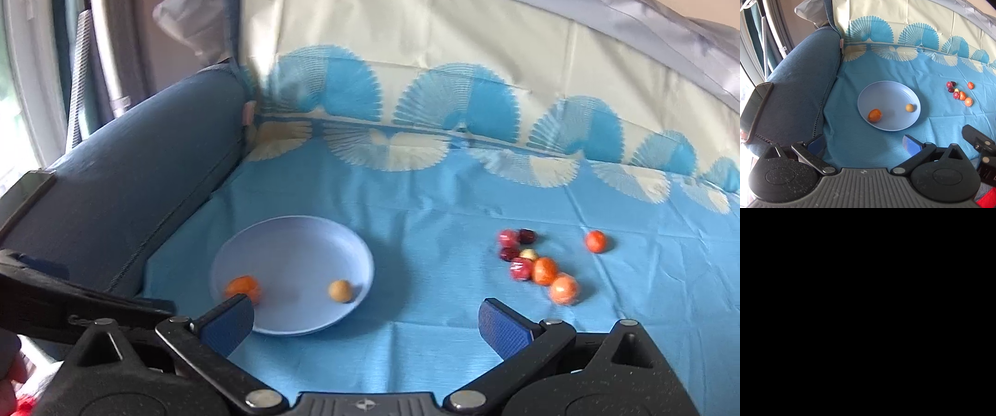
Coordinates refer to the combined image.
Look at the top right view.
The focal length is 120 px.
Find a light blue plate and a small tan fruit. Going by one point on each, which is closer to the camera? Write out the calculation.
Light blue plate: pixel (888, 89), depth ≈ 41.9 cm
Small tan fruit: pixel (909, 108), depth ≈ 35.2 cm
Depths: 35.2 < 41.9
Closer: small tan fruit
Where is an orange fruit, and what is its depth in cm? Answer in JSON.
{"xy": [874, 115], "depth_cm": 33.2}
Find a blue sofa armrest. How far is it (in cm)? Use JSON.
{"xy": [800, 89], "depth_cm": 27.2}
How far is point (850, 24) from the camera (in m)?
0.522
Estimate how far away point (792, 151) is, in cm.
8.2
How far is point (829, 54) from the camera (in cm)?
44.2
